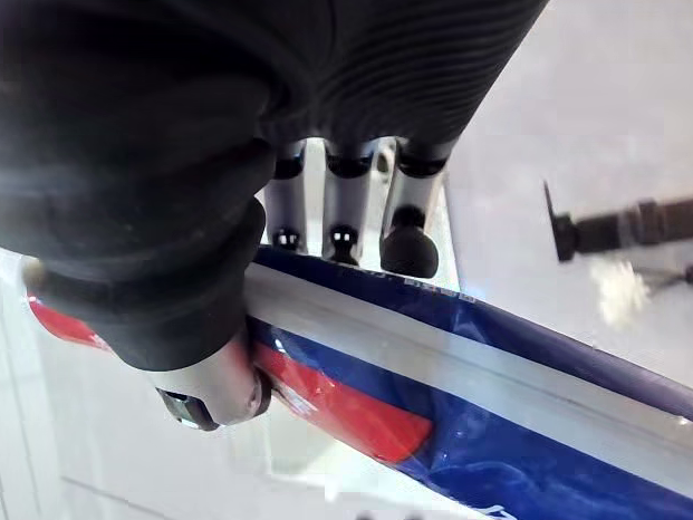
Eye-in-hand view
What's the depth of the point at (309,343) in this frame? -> Close to 3.5 inches.
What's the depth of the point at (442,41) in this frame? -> Close to 2.5 inches.
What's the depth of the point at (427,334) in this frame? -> Close to 3.6 inches.
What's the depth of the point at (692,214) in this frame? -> Close to 15.3 inches.
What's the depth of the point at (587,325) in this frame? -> Close to 18.0 inches.
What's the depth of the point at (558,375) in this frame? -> Close to 3.3 inches.
